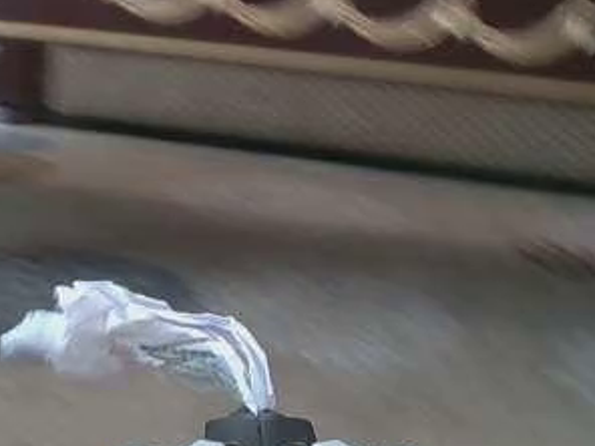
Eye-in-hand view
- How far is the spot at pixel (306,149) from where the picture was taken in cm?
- about 198.9 cm
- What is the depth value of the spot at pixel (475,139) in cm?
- about 192.4 cm
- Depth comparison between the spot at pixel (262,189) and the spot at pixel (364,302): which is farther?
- the spot at pixel (262,189)
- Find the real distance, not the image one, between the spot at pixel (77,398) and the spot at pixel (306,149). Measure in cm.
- about 134.9 cm
